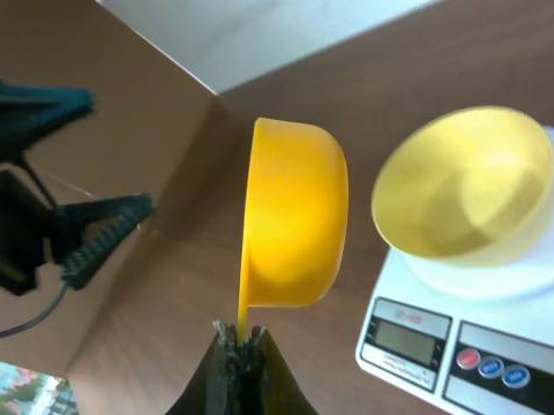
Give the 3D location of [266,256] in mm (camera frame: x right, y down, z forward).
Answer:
(-3, 13, 99)

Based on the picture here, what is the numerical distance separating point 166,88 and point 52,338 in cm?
66.6

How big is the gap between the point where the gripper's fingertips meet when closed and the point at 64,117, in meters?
0.147

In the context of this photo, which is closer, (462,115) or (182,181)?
(462,115)

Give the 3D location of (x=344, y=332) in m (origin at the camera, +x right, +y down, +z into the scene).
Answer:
(0.065, 0.122, 0.369)

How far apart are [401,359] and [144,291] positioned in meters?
0.571

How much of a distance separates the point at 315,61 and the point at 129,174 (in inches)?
20.39

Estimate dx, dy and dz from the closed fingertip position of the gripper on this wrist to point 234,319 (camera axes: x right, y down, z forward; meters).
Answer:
(-0.049, 0.114, 0.399)

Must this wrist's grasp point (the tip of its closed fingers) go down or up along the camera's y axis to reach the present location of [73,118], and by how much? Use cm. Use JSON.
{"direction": "up", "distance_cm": 7.9}

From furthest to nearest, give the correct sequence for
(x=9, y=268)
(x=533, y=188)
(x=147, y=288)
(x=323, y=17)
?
(x=147, y=288), (x=323, y=17), (x=533, y=188), (x=9, y=268)

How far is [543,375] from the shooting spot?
23.4 cm

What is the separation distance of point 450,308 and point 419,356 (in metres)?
0.044

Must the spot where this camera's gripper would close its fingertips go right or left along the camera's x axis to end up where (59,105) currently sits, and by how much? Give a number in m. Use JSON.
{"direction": "left", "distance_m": 0.100}

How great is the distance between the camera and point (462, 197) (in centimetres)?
30.6

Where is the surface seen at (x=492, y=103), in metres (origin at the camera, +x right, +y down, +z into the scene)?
(0.211, -0.103, 0.384)

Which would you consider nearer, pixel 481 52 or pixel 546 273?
pixel 546 273

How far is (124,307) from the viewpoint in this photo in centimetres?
77.0

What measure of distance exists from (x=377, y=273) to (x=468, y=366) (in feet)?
0.407

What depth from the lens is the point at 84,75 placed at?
2.773 feet

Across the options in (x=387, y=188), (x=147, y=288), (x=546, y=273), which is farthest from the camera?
(x=147, y=288)

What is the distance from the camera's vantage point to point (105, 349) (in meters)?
0.730

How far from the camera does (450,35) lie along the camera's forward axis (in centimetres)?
47.7

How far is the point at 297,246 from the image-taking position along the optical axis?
100 millimetres

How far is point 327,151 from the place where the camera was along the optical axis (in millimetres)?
110

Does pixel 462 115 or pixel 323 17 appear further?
pixel 323 17

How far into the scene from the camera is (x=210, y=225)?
0.678m

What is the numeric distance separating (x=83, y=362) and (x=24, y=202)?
68.7cm
